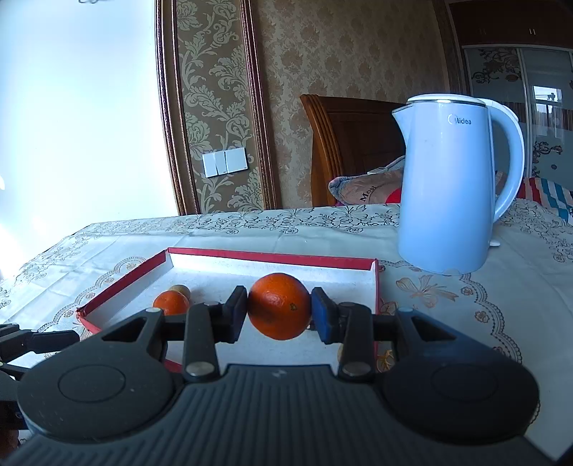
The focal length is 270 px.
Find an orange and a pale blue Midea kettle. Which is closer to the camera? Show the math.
Orange: pixel (279, 301), depth ≈ 12.6 cm
Pale blue Midea kettle: pixel (450, 209), depth ≈ 28.6 cm
Compare the depths: 12.6 < 28.6
Closer to the camera: orange
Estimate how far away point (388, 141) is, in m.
1.40
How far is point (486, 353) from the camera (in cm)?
5.0
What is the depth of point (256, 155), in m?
1.07
